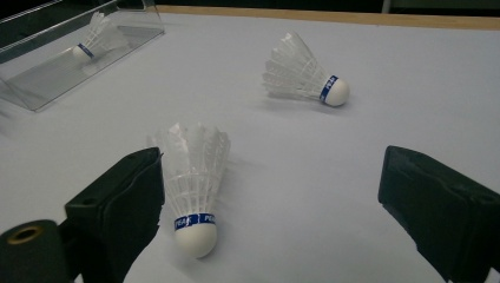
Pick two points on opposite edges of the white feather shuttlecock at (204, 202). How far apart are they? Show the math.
Physical size ≈ 7.5 cm
Edges: (188, 128), (214, 243)
Size in the image = sqrt((214 - 188)^2 + (243 - 128)^2) = 118 px
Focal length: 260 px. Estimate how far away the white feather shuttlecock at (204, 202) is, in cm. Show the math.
Depth = focal length * physical size / size in the image = 260 * 7.5 / 118 = 16.5 cm
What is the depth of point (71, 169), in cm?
24.1
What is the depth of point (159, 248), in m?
0.17
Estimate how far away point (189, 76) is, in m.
0.34
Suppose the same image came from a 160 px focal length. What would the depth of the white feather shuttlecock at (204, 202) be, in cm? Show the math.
Depth = focal length * physical size / size in the image = 160 * 7.5 / 118 = 10.2 cm
